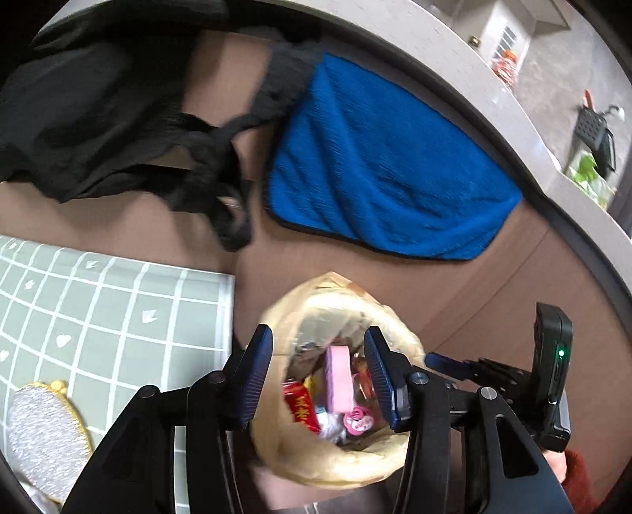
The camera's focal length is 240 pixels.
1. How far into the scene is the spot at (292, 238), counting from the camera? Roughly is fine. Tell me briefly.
It's roughly 26 centimetres from the lens.
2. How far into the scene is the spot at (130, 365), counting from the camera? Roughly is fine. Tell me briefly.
It's roughly 16 centimetres from the lens.
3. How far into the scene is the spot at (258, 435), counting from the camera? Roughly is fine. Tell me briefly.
It's roughly 16 centimetres from the lens.
